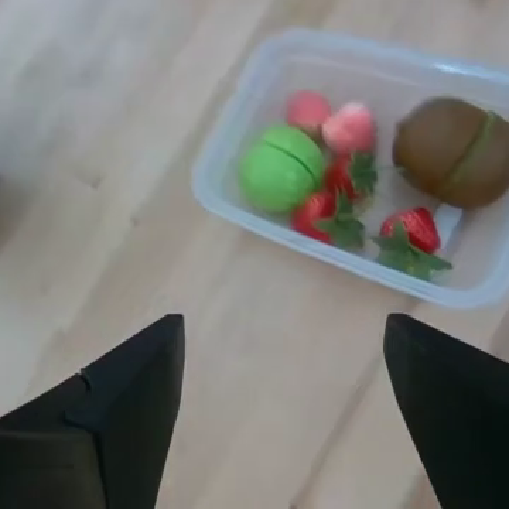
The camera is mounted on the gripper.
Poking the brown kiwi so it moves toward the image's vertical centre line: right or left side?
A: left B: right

B

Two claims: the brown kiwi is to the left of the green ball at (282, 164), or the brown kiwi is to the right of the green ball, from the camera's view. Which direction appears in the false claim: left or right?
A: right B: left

B

